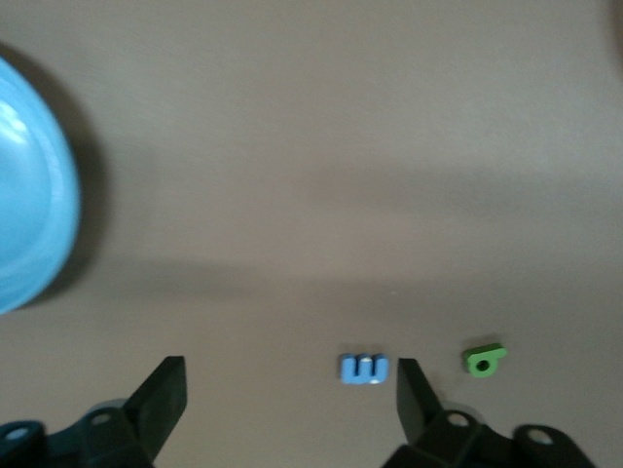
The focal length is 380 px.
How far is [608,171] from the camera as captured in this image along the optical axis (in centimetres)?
28.6

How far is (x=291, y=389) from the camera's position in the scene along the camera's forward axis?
0.319 meters

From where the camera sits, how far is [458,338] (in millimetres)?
315

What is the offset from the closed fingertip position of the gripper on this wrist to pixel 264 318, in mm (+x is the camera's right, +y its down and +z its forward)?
(-30, 2, 138)

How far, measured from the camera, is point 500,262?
300mm

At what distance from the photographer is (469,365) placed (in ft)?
1.026

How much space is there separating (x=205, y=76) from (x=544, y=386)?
37.5 cm

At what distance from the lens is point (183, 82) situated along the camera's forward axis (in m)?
0.257

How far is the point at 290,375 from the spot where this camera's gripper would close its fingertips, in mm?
161

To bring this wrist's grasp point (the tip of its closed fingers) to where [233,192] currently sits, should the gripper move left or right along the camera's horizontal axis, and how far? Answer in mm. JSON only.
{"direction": "left", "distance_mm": 49}

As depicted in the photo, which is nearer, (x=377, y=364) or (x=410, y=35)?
(x=410, y=35)

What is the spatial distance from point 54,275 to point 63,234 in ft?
0.097

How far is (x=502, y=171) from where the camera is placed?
282 mm

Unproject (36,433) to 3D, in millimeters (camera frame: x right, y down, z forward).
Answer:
(-73, 51, 98)

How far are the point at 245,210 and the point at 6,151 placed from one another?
167mm

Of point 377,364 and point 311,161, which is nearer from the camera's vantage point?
point 311,161

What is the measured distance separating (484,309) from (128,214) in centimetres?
28.9

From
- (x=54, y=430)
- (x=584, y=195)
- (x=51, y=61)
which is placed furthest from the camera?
(x=54, y=430)

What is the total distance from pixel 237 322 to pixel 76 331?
12.7 centimetres

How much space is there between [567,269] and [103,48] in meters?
0.382

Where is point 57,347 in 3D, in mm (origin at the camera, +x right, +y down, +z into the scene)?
(-206, 88, 300)

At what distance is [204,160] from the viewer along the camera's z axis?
0.270m

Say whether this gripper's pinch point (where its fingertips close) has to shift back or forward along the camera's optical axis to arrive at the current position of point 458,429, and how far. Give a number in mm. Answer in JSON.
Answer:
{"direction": "back", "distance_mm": 63}

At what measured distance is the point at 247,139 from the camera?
10.56 inches

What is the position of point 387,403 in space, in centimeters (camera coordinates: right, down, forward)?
(6.4, 14.4, 32.7)

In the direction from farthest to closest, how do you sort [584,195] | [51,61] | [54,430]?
[54,430] → [584,195] → [51,61]

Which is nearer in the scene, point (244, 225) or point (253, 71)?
point (253, 71)
